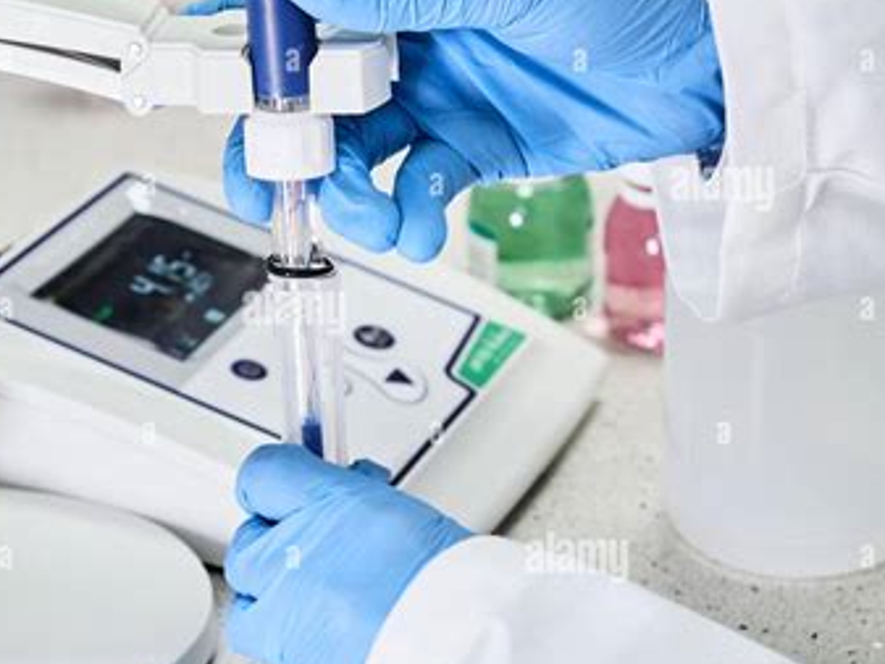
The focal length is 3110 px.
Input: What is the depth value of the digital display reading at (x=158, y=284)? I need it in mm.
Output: about 1051 millimeters
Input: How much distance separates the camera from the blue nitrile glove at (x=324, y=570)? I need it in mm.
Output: about 890 millimeters
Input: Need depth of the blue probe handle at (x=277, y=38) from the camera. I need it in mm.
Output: about 834 millimeters
